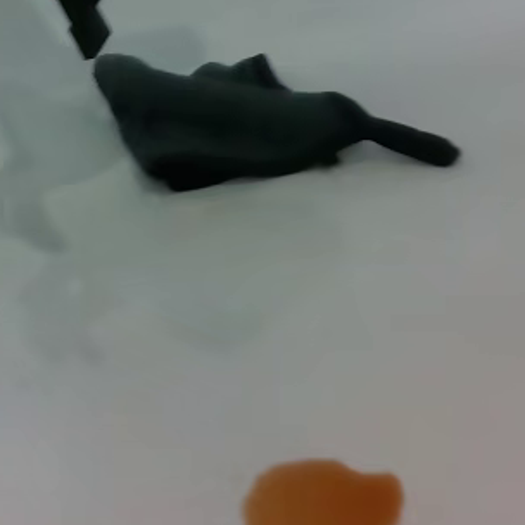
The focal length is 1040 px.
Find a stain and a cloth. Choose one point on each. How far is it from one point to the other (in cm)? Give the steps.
Stain: at (318, 515), depth ≈ 35.4 cm
Cloth: at (211, 126), depth ≈ 51.6 cm
Offset in the image plane ≈ 13.8 cm
Depth offset = 51.6 - 35.4 = 16.2 cm
Total distance = √(offset in the image plane² + depth offset²) = √(13.8² + 16.2²) = 21.3 cm
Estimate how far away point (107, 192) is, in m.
0.509
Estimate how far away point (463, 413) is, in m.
0.387
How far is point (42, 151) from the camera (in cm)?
54.2
